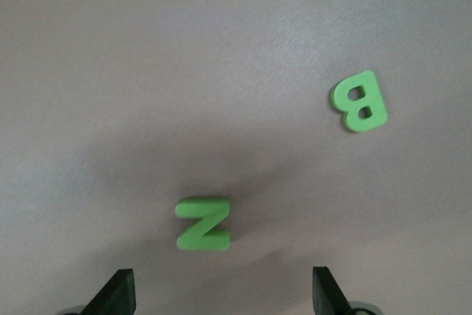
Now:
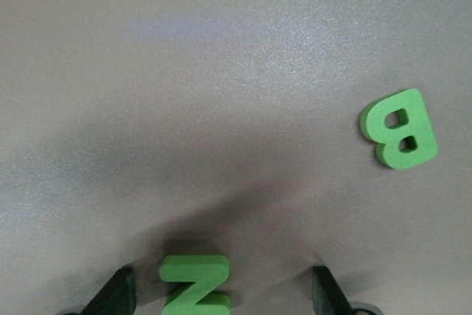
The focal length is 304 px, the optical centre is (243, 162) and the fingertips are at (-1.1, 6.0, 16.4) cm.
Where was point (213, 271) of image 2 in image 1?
[217, 209]
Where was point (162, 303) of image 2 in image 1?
[176, 235]
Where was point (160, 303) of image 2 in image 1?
[175, 235]
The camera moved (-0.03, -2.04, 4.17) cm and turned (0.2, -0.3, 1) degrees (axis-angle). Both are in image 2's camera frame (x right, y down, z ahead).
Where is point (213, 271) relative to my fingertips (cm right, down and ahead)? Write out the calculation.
In image 1: (217, 209)
Lens distortion: small
Without the rotation = (217, 209) rotated by (-0.2, 0.3, -1) degrees = (219, 210)
Parallax in y = 210 - 271 = -61 px
Pixels from centre = 210 - 162 = 48 px
Depth = (focal length × move down - pixels from centre × move ahead) / parallax = (304 × (-2.04) - 48 × 4.17) / (-61) = (-620.16 - 200.16) / (-61) = -820.32 / (-61) = 13.4 cm
Right of the camera = (x - centre x) × depth / focal length = (213 - 243) × 13.4 / 304 = -1.3 cm
Down from the camera = (y - centre y) × depth / focal length = (271 - 162) × 13.4 / 304 = 4.8 cm
From the fingertips = (right, down, depth) - fingertips = (-1.3, 4.8, 13.4) - (-1.1, 6.0, 16.4) = (-0.2, -1.2, -3.0) cm
Between the fingers? maybe
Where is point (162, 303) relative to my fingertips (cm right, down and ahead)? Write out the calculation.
In image 1: (176, 235)
Lens distortion: small
Without the rotation = (176, 235) rotated by (-0.2, 0.3, -1) degrees = (179, 237)
Parallax in y = 237 - 303 = -66 px
Pixels from centre = 237 - 162 = 75 px
Depth = (focal length × move down - pixels from centre × move ahead) / parallax = (304 × (-2.04) - 75 × 4.17) / (-66) = (-620.16 - 312.75) / (-66) = -932.91 / (-66) = 14.1 cm
Right of the camera = (x - centre x) × depth / focal length = (162 - 243) × 14.1 / 304 = -3.8 cm
Down from the camera = (y - centre y) × depth / focal length = (303 - 162) × 14.1 / 304 = 6.5 cm
From the fingertips = (right, down, depth) - fingertips = (-3.8, 6.5, 14.1) - (-1.1, 6.0, 16.4) = (-2.7, 0.5, -2.3) cm
Between the fingers? maybe
